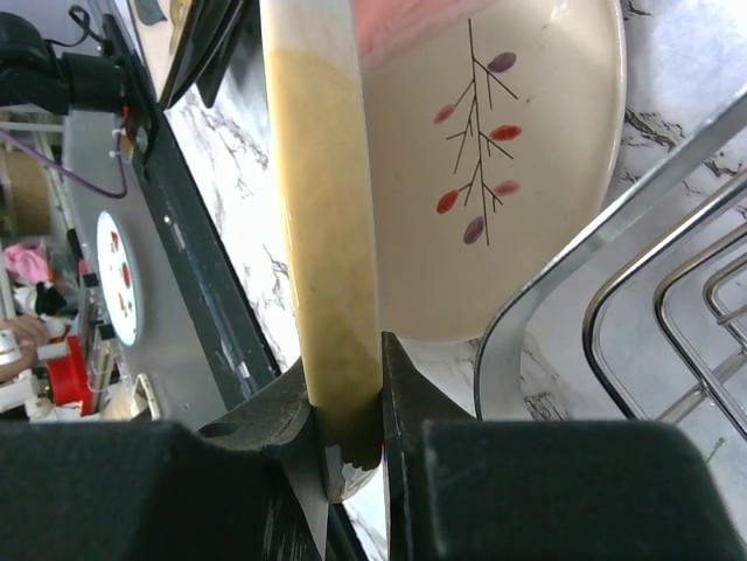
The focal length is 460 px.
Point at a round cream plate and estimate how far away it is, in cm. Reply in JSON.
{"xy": [114, 262], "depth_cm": 72.8}
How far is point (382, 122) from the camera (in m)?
0.234
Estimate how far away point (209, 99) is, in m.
0.334
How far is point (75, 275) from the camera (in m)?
2.038
